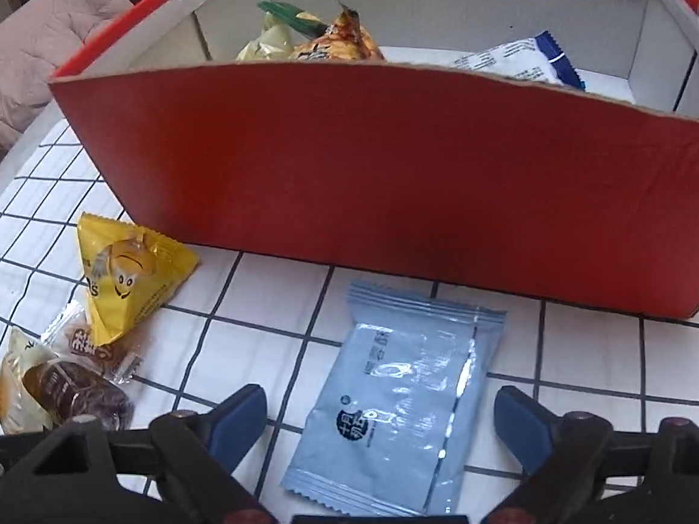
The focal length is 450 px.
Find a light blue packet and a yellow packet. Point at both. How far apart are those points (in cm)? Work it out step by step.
Light blue packet: at (385, 441), depth ≈ 14.8 cm
Yellow packet: at (134, 269), depth ≈ 17.5 cm
Difference across the image ≈ 12.5 cm
Depth difference = 17.5 - 14.8 = 2.7 cm
Total distance = √(difference across the image² + depth difference²) = √(12.5² + 2.7²) = 12.8 cm
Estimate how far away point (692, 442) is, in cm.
7.4
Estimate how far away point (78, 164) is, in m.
0.272
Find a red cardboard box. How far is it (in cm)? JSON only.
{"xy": [626, 196], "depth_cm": 11.9}
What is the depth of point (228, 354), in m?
0.182
